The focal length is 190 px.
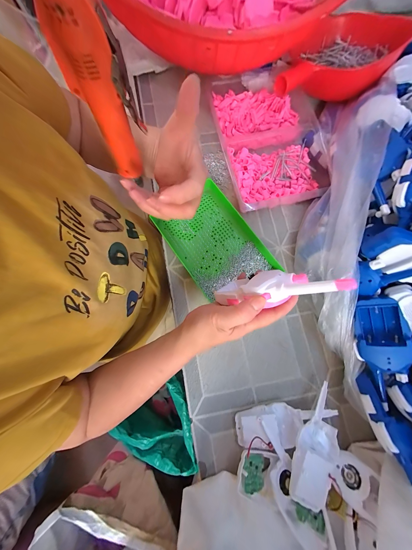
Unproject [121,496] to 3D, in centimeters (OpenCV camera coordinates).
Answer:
(-27.3, 71.9, 60.8)

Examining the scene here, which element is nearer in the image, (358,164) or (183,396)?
(358,164)

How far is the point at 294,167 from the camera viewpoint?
413mm

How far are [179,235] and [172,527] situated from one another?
2.762 feet

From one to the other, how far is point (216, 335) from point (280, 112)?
1.661ft

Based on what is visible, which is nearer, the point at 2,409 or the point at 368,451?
the point at 2,409

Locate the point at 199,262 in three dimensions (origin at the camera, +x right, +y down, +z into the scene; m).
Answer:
(-0.013, -0.026, 0.375)

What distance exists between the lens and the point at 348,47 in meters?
0.43

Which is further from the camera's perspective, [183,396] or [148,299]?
[183,396]

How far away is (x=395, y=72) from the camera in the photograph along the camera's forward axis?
359 mm

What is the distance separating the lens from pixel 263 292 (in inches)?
8.43

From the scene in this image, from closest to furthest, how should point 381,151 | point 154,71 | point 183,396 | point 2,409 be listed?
point 2,409 < point 381,151 < point 154,71 < point 183,396

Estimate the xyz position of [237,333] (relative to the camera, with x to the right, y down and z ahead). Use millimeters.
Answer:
(39, 72, 229)

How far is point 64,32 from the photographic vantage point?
0.429 feet

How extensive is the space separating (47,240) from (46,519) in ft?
2.56

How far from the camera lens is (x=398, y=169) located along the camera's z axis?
281 mm

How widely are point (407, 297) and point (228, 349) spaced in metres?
0.29

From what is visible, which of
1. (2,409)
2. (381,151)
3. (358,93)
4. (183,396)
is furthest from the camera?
(183,396)

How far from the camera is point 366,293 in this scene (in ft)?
0.95

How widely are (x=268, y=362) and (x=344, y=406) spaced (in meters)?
0.15

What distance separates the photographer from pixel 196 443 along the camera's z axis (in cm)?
32.0

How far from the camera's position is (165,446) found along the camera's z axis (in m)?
0.65

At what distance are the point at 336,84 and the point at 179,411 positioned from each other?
92.2 centimetres
